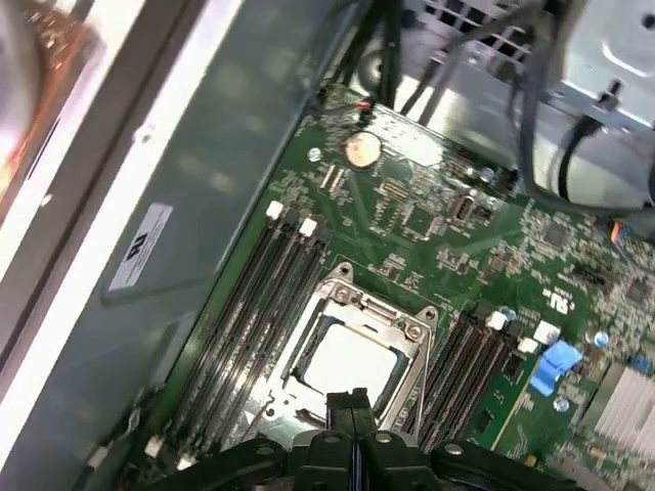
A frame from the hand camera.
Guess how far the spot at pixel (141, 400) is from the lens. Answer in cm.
22.8
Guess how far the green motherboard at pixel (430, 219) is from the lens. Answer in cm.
23.6
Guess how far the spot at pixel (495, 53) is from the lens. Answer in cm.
24.3
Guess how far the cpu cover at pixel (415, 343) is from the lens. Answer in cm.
22.9
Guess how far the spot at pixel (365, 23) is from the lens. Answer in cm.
25.1
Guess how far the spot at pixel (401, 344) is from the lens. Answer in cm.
22.9
